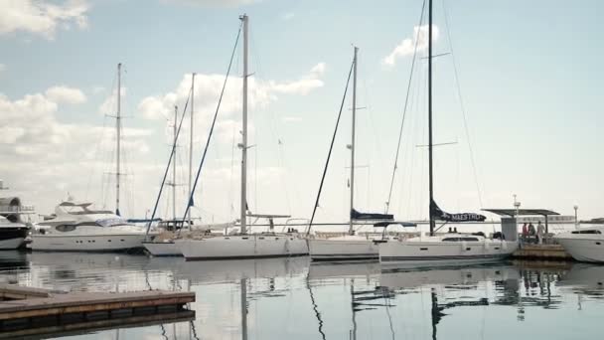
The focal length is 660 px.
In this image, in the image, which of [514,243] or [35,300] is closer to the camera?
[35,300]

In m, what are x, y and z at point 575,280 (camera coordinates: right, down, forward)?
(12.32, 4.99, 29.81)

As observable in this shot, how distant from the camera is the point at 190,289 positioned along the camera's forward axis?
88.6 ft

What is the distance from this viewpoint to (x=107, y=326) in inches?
692

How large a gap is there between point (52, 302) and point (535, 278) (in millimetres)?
22309

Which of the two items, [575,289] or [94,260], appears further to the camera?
[94,260]

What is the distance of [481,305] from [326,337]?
773 centimetres

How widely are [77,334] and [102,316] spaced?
1938mm

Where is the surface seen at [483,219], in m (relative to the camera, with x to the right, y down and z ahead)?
(11.96, 3.24, 43.69)

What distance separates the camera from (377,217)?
47.8m

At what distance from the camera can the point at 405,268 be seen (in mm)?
38062

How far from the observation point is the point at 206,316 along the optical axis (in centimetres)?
1936

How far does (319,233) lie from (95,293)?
1364 inches

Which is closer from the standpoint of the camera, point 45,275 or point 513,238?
point 45,275

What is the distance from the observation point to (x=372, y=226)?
5194 centimetres

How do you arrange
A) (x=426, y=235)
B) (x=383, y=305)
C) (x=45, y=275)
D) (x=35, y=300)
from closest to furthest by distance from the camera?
(x=35, y=300)
(x=383, y=305)
(x=45, y=275)
(x=426, y=235)

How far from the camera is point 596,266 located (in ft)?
123

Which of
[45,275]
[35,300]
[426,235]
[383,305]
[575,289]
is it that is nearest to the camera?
[35,300]

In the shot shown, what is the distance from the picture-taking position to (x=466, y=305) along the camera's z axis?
71.9ft

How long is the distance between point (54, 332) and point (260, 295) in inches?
373

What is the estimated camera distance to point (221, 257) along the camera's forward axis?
47875 mm

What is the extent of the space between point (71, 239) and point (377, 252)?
33.2 meters

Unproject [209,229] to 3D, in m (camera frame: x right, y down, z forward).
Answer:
(-8.18, 5.21, 58.31)
